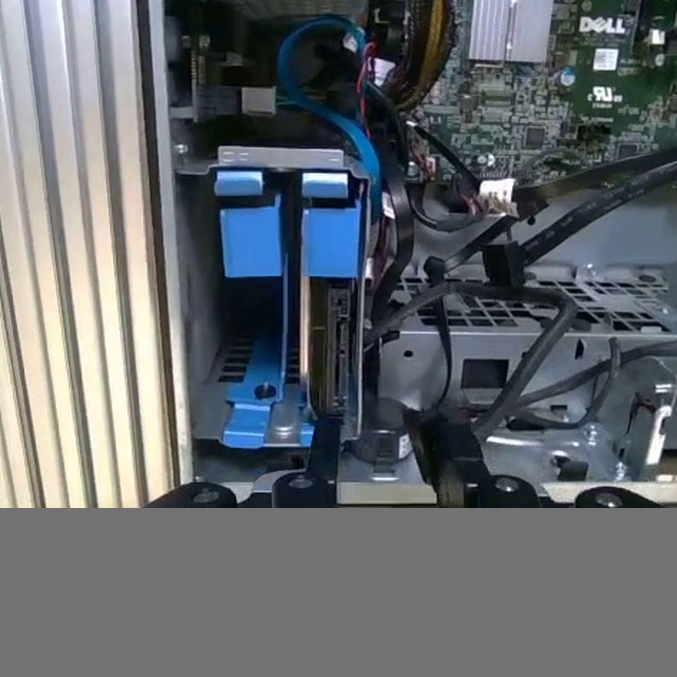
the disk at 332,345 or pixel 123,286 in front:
disk at 332,345
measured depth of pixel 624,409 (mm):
263
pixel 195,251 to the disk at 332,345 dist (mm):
69
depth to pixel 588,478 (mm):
247
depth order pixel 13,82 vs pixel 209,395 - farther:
pixel 13,82
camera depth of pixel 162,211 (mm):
192
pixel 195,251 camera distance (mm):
237
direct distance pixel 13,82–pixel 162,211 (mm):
217
